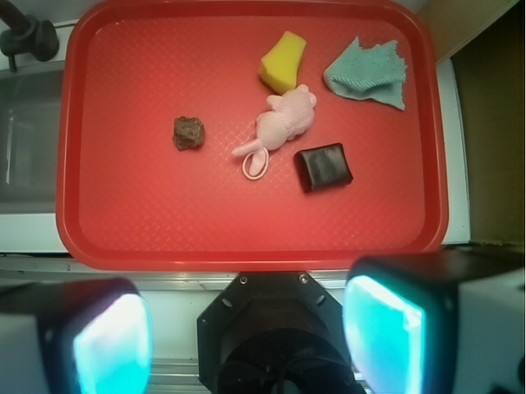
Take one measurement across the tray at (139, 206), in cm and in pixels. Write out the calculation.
True size ~ 42.4 cm
Edges: (60, 135), (441, 135)
Apparent size = 441 - 60 = 381 px
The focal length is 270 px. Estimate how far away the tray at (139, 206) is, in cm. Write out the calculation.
Distance = focal length * true size / apparent size = 270 * 42.4 / 381 = 30.0 cm
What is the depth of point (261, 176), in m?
0.300
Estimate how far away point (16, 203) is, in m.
0.300
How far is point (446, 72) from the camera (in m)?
0.316
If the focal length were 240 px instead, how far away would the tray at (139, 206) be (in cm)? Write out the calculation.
Distance = focal length * true size / apparent size = 240 * 42.4 / 381 = 26.7 cm
